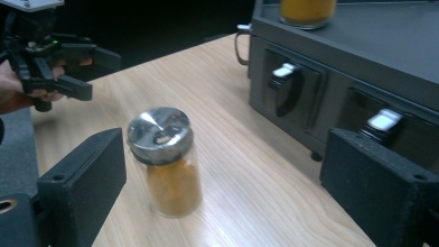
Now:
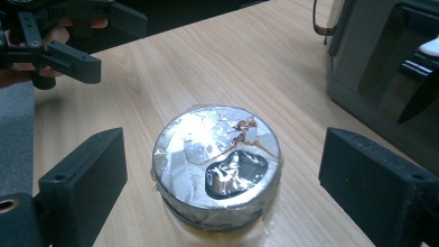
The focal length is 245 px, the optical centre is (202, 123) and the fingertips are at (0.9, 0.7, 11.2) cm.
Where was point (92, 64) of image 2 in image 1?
[87, 88]
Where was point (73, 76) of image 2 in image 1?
[74, 97]
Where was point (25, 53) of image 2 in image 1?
[42, 83]
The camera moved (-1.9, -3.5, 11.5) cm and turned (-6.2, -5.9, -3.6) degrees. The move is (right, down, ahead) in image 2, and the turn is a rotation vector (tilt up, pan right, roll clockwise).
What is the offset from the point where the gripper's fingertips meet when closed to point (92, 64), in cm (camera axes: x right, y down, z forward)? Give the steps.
Match in image 1: (87, 88)
Lens distortion: small
Corrected for the turn = (87, 88) rotated by (6.2, 5.9, 3.6) degrees = (117, 56)
Disparity in x = 117 - 92 = 25 px
Pixels from centre = 117 - 202 = -85 px
Depth = (focal length * move right - pixels from centre * move ahead) / disparity = (245 * (-1.9) - (-85) * 11.5) / 25 = (-465.5 - (-977.5)) / 25 = 512 / 25 = 20.5 cm
Right of the camera = (x - centre x) * depth / focal length = (92 - 202) * 20.5 / 245 = -9.2 cm
Down from the camera = (y - centre y) * depth / focal length = (64 - 123) * 20.5 / 245 = -4.9 cm
Offset = (right, down, depth) - fingertips = (-9.2, -4.9, 20.5) - (0.9, 0.7, 11.2) = (-10.1, -5.6, 9.3) cm
Would the fingertips close on that exact spot? no
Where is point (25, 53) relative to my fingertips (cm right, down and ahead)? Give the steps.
Match in image 1: (42, 83)
Lens distortion: small
Corrected for the turn = (42, 83) rotated by (6.2, 5.9, 3.6) degrees = (76, 49)
Disparity in x = 76 - 25 = 51 px
Pixels from centre = 76 - 202 = -126 px
Depth = (focal length * move right - pixels from centre * move ahead) / disparity = (245 * (-1.9) - (-126) * 11.5) / 51 = (-465.5 - (-1449)) / 51 = 983.5 / 51 = 19.3 cm
Right of the camera ≈ -14.1 cm
Down from the camera ≈ -5.6 cm
Offset = (right, down, depth) - fingertips = (-14.1, -5.6, 19.3) - (0.9, 0.7, 11.2) = (-15.0, -6.3, 8.1) cm
Would the fingertips close on that exact spot? no
